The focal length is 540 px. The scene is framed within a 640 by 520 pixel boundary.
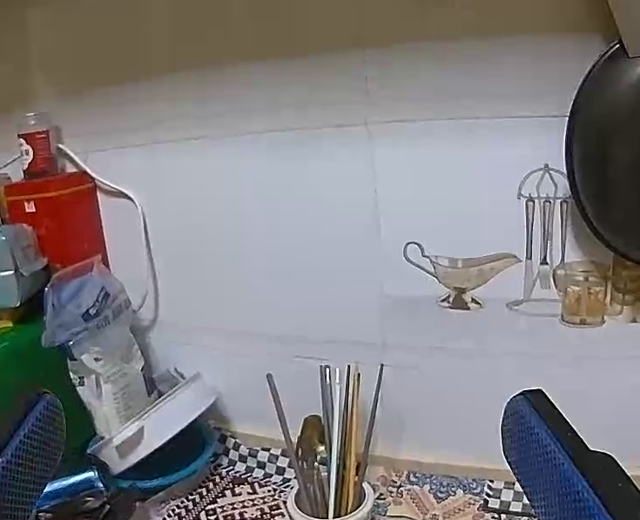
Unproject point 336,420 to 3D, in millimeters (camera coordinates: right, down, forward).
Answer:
(20, 181, 589)

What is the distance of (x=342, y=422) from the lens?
0.588m

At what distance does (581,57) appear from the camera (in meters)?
0.475

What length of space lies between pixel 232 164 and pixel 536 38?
15.33 inches

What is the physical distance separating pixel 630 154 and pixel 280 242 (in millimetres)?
417

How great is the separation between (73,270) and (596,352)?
67.2cm

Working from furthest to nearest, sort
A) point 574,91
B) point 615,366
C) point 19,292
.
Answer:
1. point 19,292
2. point 615,366
3. point 574,91

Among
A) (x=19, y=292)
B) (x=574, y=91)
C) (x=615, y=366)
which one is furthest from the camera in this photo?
(x=19, y=292)

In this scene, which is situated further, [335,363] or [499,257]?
[335,363]

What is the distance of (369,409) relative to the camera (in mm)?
687

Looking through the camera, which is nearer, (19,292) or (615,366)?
(615,366)

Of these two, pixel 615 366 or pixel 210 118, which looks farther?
pixel 210 118

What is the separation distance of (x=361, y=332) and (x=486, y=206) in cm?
21.8

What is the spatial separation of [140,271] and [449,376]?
0.461 meters

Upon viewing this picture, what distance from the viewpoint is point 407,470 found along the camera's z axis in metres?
0.671

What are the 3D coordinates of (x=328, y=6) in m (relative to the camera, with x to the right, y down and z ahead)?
(0.013, -0.282, 0.554)

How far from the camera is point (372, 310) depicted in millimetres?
645

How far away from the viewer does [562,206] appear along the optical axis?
0.529m

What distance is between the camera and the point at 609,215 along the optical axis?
46.0 centimetres

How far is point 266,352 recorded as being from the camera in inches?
28.43

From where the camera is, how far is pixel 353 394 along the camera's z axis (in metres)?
0.600

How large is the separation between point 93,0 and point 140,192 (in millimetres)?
296

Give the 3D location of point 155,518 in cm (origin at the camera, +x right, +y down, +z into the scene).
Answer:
(-21.1, 34.3, 62.7)
